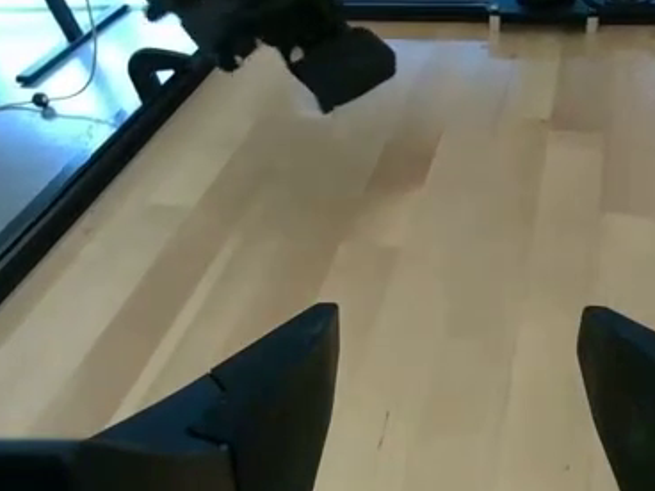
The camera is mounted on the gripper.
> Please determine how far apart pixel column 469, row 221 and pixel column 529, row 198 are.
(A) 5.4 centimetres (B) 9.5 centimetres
A
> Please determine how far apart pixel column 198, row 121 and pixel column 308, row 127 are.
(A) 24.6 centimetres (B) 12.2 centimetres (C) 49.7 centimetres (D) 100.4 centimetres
B
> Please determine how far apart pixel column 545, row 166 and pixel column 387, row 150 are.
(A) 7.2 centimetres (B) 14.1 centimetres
B
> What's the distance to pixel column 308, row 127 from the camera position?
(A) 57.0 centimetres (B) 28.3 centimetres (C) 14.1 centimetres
A
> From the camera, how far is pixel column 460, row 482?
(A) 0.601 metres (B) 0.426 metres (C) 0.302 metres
C
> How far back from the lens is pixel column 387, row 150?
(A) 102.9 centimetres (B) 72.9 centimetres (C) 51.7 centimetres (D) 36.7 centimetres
C
